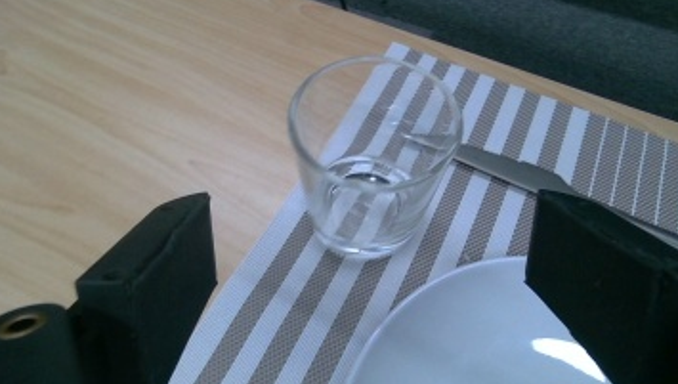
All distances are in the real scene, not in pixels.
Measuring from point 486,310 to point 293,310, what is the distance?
9.8cm

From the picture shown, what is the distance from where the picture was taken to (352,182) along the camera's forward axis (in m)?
0.160

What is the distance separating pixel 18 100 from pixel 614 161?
16.14 inches

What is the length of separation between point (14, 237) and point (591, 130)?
368mm

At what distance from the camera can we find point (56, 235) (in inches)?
9.36

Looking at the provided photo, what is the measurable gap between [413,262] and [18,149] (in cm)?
26.4

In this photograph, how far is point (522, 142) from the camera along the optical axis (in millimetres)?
276

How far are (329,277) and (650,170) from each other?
21.6 centimetres

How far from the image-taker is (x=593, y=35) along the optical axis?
132.9 centimetres

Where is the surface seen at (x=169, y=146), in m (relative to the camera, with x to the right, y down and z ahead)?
(-0.112, -0.030, 0.272)

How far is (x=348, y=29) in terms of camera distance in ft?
1.093

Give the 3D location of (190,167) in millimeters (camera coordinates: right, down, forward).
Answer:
(-95, -16, 263)

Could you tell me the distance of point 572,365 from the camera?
201 mm

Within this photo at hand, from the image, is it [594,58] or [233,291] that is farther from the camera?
[594,58]

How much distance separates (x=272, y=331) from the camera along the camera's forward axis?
212 mm

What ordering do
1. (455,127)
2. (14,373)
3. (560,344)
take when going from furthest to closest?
(560,344) > (455,127) > (14,373)

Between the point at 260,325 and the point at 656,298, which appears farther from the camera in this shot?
the point at 260,325

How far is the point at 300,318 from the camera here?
0.708 ft

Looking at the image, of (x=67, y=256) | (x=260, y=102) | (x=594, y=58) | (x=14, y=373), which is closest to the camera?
(x=14, y=373)

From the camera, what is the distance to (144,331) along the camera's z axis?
64 mm

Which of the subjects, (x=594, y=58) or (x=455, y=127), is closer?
(x=455, y=127)

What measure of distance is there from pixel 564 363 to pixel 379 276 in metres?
0.098

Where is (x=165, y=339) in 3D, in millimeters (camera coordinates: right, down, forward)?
(-30, 25, 71)
